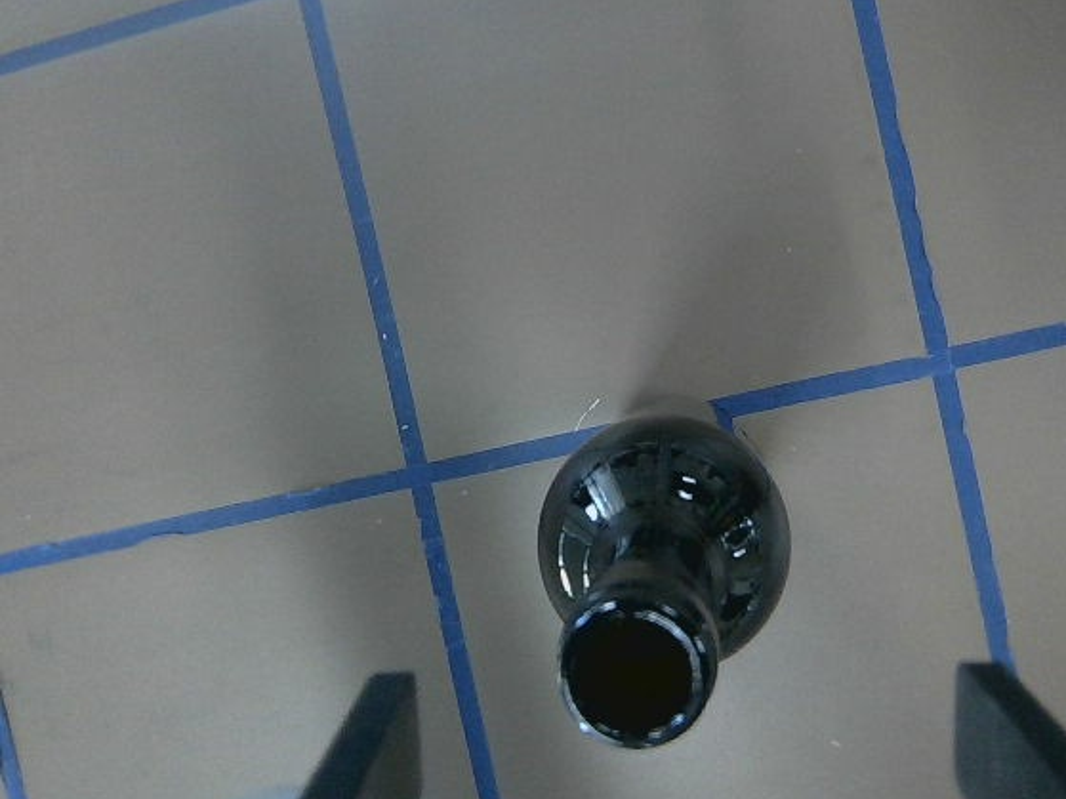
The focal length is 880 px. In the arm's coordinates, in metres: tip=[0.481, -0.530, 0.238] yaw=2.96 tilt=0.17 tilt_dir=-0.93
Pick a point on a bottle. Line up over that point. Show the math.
Bottle: at (697, 534)
Where the gripper would land: (681, 687)
Gap right in the image ≈ 0.001 m
Gap up in the image ≈ 0.016 m
Image right, in the arm's axes = (cos(yaw), sin(yaw)) = (cos(2.96), sin(2.96)) = (-0.984, 0.181)
Image up, in the arm's axes = (-sin(yaw), cos(yaw)) = (-0.181, -0.984)
Move = gap right × image right + gap up × image up = 0.001 × (-0.984, 0.181) + 0.016 × (-0.181, -0.984) = (-0.004, -0.016) m
New position = tip + move = (0.481, -0.530) + (-0.004, -0.016) = (0.477, -0.546) m
Distance to move = √((-0.004)² + (-0.016)²) = 0.016 m
Lined up to begin with (within 0.02 m)? 0.016 < 0.02, so yes
